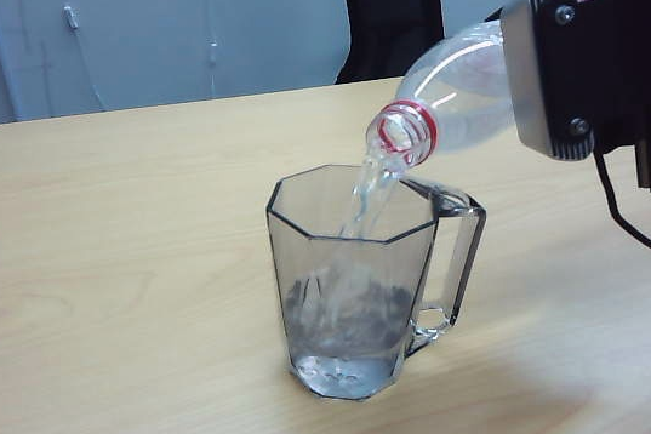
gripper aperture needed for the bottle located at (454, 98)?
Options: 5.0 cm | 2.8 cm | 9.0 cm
5.0 cm
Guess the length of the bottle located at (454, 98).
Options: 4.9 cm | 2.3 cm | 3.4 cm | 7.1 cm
7.1 cm
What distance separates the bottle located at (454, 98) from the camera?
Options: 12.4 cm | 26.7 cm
26.7 cm
